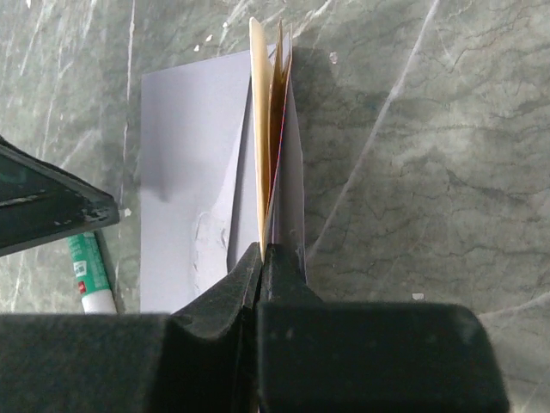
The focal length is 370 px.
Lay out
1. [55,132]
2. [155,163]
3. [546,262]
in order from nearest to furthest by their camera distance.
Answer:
[546,262]
[155,163]
[55,132]

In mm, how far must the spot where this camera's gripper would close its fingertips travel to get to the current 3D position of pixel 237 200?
58

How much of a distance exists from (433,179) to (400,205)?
16 millimetres

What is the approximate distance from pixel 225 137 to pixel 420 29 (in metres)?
0.109

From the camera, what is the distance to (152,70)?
0.805ft

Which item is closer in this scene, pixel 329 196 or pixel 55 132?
pixel 329 196

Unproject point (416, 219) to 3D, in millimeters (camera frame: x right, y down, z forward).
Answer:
(56, 5, 145)

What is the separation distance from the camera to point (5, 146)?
184 millimetres

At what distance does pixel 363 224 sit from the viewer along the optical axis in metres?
0.158

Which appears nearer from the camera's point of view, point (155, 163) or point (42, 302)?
point (155, 163)

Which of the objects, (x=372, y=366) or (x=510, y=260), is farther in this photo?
(x=510, y=260)

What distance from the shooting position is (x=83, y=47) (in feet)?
0.980

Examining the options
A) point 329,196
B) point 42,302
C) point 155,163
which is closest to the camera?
point 329,196

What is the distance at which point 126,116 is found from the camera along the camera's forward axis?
26.4 centimetres

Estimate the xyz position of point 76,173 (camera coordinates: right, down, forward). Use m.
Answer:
(-0.163, -0.027, 0.309)

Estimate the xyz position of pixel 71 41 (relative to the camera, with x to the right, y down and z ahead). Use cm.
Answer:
(-17.0, -13.7, 31.2)

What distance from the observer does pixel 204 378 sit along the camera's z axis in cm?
4.9

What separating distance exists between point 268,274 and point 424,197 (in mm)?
74

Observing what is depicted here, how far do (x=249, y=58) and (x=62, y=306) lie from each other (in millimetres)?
275

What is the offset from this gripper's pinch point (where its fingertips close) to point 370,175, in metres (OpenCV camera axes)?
(0.043, -0.031, 0.007)

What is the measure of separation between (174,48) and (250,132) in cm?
8.6

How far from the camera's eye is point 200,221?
8.61 inches

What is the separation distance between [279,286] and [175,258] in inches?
5.90

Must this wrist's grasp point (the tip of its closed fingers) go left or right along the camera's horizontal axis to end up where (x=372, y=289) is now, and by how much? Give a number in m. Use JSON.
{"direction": "right", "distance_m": 0.044}

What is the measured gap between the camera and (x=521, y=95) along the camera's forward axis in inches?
4.86

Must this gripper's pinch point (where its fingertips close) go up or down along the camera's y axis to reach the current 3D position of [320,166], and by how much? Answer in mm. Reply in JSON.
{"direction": "up", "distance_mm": 36}

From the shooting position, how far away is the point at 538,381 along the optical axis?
0.122 m
